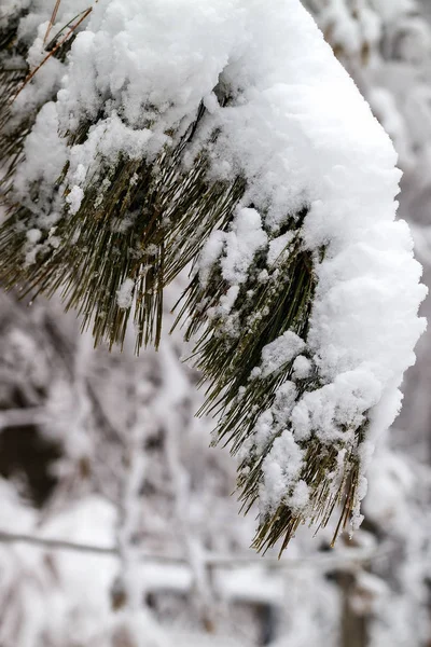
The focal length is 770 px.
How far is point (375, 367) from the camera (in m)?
0.378
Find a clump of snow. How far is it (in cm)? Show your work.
Pixel: (242, 246)
Endpoints: (231, 283), (253, 209)
Size in pixels = sqrt((253 - 231)^2 + (283 - 209)^2) = 77 px
True size ≈ 4.0 cm
Distance from the camera = focal length * true size / size in pixels = 770 * 4.0 / 77 = 40.0 cm
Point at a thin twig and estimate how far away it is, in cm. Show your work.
Pixel: (54, 51)
Endpoints: (12, 99), (92, 7)
Size in pixels = sqrt((92 - 12)^2 + (99 - 7)^2) = 122 px
True size ≈ 6.6 cm
Distance from the camera = focal length * true size / size in pixels = 770 * 6.6 / 122 = 41.7 cm
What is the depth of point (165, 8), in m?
0.390
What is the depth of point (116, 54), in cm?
38.6
